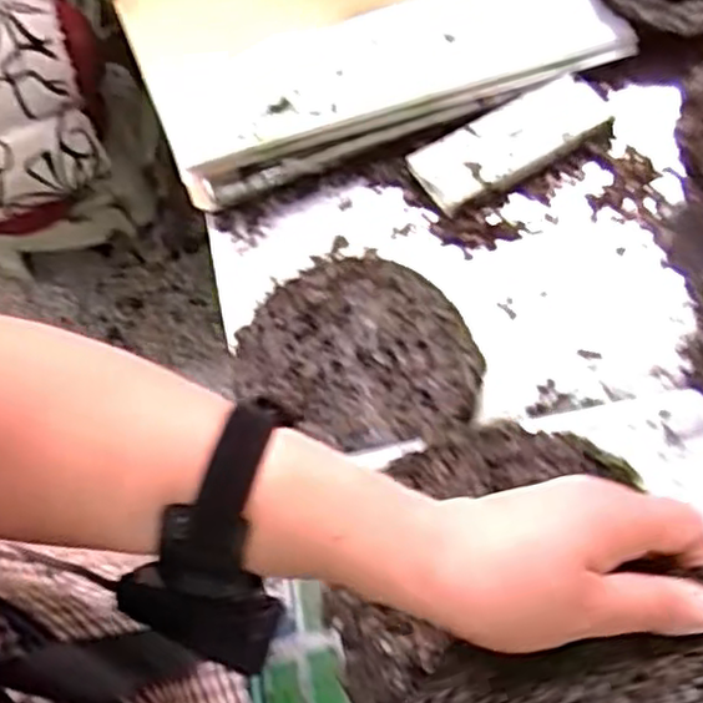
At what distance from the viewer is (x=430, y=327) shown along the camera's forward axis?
0.741m

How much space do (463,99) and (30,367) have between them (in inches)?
24.19

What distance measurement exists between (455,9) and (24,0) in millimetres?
618

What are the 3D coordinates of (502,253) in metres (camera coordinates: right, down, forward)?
(0.142, -0.092, 0.803)

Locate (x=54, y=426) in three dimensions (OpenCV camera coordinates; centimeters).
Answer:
(-11.2, 2.8, 32.9)

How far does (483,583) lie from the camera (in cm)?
33.9

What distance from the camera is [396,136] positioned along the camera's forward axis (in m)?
0.843

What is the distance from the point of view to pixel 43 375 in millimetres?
335

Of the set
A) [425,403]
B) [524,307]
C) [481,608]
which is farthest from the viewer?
[524,307]

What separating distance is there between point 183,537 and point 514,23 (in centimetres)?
70.8

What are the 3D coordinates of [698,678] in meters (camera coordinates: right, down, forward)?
(0.138, 0.130, 0.343)

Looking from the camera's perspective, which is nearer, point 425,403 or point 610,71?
point 425,403

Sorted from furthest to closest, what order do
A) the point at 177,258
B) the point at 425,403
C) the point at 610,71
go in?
the point at 177,258
the point at 610,71
the point at 425,403

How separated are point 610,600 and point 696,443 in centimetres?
21.2

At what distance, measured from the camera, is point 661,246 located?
796 mm

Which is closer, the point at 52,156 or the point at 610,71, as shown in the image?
the point at 610,71

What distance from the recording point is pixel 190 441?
34.4cm

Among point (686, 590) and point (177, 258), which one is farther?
point (177, 258)

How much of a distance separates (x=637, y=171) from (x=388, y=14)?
302 mm

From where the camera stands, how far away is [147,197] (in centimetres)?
146.8

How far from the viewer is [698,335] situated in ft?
2.485

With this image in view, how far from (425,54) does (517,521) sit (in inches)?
24.22

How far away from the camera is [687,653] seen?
349 mm
